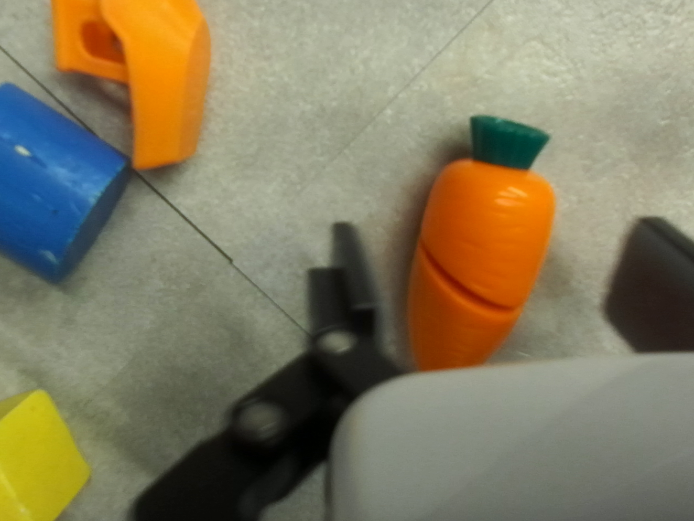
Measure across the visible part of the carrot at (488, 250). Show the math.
True span ~ 3.3 cm
Opposite edges: (420, 235), (542, 263)
Span in the image = sqrt((542 - 420)**2 + (263 - 235)**2) = 125 px
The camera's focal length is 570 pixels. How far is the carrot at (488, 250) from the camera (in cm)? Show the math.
Distance from the camera = focal length * true span / span in the image = 570 * 3.3 / 125 = 15.0 cm
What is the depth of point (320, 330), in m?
0.115
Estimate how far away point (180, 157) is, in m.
0.160
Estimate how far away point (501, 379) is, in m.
0.080
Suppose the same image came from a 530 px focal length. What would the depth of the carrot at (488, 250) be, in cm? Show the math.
Distance from the camera = focal length * true span / span in the image = 530 * 3.3 / 125 = 14.0 cm
